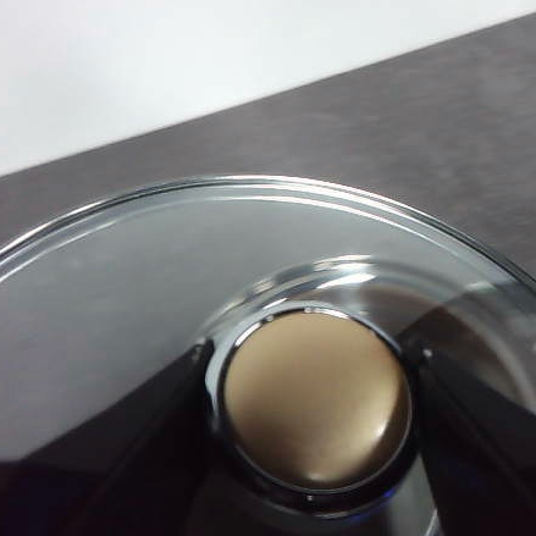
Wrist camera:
If every pixel's x were replaced by width minus x, which side would the lid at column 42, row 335 land on, right or left? Answer in JSON.
Answer: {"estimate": "right"}
Counting pixel columns from the left edge, does the lid come after the middle column? Answer in JSON.
Answer: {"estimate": "no"}
